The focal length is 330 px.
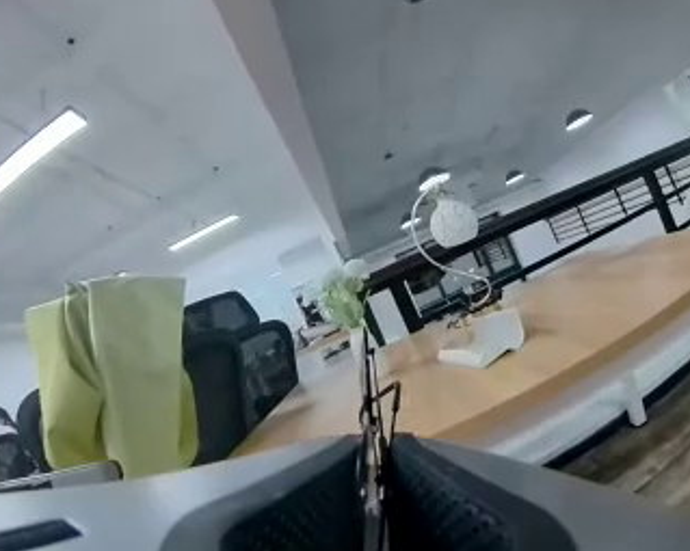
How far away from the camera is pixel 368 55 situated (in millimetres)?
3135

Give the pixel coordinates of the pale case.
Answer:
[485,351]

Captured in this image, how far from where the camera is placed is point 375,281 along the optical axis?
47.62 inches

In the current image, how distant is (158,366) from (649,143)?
6.990 metres

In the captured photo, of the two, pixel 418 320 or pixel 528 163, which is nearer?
pixel 418 320

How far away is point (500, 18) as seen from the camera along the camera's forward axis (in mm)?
2881

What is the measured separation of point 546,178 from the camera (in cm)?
640.7

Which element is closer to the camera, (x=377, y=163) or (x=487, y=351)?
(x=487, y=351)

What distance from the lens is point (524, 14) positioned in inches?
111.64

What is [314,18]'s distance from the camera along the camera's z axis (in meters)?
2.522

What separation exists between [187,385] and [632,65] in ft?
23.477

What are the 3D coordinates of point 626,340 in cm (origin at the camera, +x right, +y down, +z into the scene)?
(35.5, 8.4, 32.0)

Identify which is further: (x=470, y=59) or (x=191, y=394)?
(x=470, y=59)

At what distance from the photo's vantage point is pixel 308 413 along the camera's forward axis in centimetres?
67.7

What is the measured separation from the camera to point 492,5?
8.811 ft

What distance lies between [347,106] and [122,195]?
3.385m

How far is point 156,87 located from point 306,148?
1943mm

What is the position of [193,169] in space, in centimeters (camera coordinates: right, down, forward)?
(-222.0, -152.5, 446.0)

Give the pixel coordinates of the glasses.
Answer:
(375, 431)
